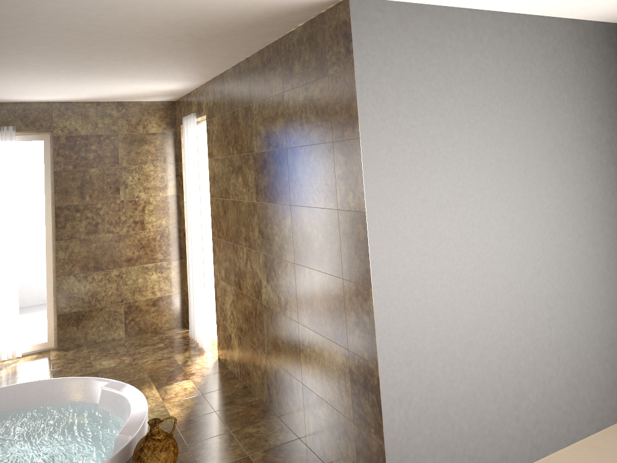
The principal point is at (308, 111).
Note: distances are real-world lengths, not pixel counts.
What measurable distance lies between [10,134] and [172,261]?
6.99 ft

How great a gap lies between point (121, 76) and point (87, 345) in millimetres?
2913

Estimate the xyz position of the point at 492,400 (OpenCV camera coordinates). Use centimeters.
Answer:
(96, 151, 273)

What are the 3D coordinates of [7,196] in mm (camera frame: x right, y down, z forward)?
(-2955, 836, 5114)

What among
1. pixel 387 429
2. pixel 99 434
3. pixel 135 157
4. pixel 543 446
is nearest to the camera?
pixel 387 429

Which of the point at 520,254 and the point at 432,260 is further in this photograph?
the point at 520,254

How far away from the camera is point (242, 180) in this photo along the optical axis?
4.04 m

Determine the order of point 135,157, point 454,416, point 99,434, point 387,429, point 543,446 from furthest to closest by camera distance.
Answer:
point 135,157 → point 99,434 → point 543,446 → point 454,416 → point 387,429

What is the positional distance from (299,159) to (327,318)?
907 millimetres

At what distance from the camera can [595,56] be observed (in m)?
3.46

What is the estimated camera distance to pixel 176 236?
19.1 feet

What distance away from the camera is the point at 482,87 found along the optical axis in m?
2.96

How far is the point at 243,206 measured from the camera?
404 cm

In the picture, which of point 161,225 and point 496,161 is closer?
point 496,161

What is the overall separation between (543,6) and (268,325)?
2737mm

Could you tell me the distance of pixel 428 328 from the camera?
2595 mm

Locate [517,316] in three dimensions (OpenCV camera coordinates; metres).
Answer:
(1.16, 1.13, 2.88)

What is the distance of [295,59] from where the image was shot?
10.4 ft

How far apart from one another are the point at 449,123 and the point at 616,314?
5.67 ft

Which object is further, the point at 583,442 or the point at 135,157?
the point at 135,157

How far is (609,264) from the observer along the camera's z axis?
328cm

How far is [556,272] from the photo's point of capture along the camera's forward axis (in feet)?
10.0

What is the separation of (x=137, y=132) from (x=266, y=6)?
3.58 m
